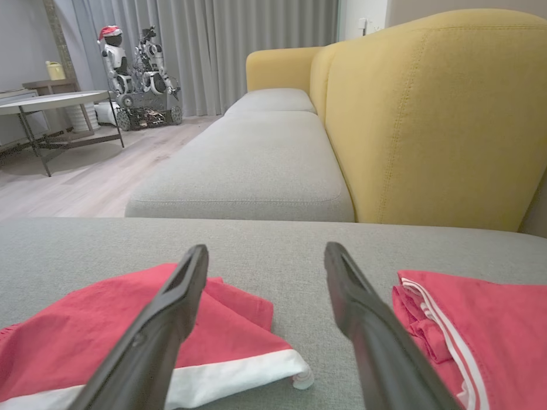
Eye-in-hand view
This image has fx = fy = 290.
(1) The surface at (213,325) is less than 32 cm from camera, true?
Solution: Yes
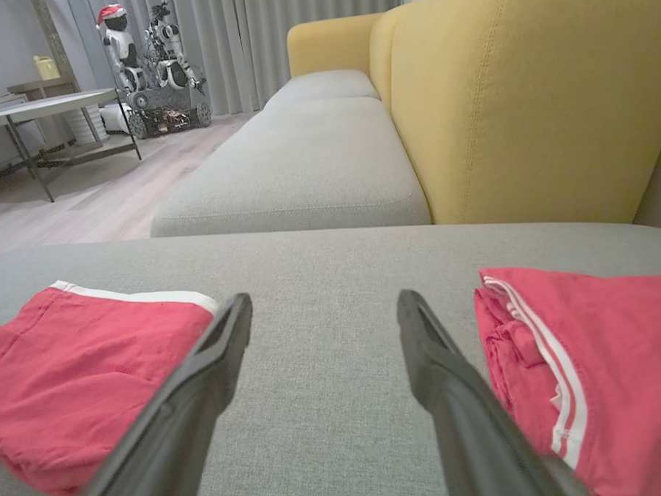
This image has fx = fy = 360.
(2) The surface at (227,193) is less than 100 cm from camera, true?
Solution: Yes
